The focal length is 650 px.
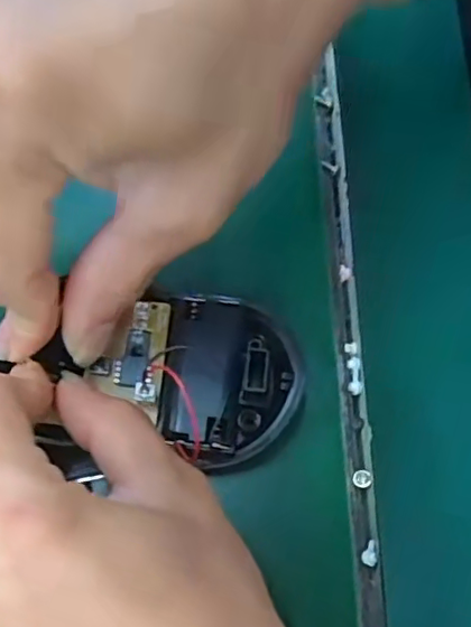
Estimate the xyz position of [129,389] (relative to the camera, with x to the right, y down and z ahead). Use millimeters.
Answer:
(-33, 24, 202)

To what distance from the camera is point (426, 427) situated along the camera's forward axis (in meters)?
0.223

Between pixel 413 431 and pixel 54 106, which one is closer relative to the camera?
pixel 54 106

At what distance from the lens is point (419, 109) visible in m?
0.256

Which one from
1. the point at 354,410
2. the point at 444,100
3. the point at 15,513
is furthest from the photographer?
the point at 444,100

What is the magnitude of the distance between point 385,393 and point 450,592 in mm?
68

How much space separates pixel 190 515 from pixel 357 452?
3.12 inches

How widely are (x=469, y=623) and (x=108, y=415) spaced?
0.122 metres

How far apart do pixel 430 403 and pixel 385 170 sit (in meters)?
0.086

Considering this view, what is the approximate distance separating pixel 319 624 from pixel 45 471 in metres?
0.107

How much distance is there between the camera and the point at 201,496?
15.5 cm

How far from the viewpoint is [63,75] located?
0.421 ft

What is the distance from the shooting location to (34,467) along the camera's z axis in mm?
131

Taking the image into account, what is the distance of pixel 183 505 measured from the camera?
5.86 inches

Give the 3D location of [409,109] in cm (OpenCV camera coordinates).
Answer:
(6.0, -7.0, 25.6)

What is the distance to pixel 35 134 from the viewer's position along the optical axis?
0.429ft

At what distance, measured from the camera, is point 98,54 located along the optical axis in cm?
12.9

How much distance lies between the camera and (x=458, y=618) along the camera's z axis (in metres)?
0.188

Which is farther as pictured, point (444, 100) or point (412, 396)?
point (444, 100)

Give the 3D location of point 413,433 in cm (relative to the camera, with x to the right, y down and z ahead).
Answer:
(5.9, 4.1, 22.2)

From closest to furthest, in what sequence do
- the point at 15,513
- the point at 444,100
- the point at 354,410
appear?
the point at 15,513, the point at 354,410, the point at 444,100

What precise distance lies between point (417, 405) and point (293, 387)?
0.049 meters
